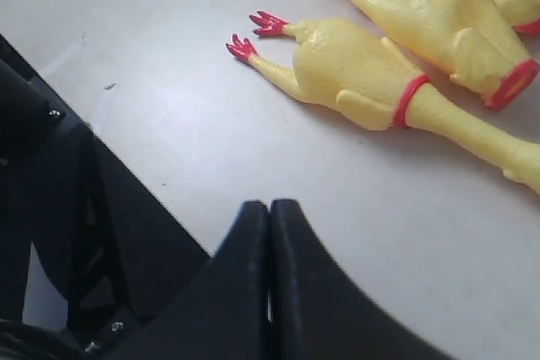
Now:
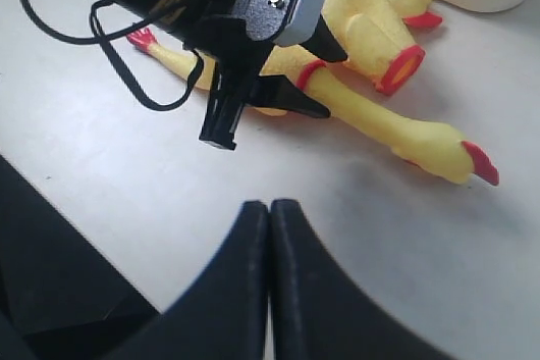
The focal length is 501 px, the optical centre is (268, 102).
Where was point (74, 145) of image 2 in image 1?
[185, 154]
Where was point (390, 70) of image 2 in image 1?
[502, 88]
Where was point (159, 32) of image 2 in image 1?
[258, 43]
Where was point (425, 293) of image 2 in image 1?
[539, 322]
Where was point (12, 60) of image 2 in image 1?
[127, 71]
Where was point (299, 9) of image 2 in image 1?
moved
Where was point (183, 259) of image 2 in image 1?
hidden
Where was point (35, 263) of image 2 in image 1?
[150, 256]
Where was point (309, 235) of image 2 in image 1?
on the gripper
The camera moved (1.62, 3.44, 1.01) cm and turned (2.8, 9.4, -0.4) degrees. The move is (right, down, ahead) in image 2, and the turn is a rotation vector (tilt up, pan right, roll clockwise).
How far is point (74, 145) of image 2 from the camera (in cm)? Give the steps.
Same point in image 1: (185, 154)
Lens distortion: small
Without the rotation = (185, 154) rotated by (-2.8, -9.4, 0.4) degrees = (96, 181)
Shift in y = 181 − 145 = 36 px
Pixels from centre = 181 − 102 = 79 px
Depth = (focal length × move down − pixels from centre × move ahead) / shift = (501 × 3.44 − 79 × 1.01) / 36 = (1723.44 − 79.79) / 36 = 1643.65 / 36 = 45.7 cm
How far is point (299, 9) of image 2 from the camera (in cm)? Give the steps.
Same point in image 1: it moved, so can't triangulate
Depth by eye ≈ 25.5 cm
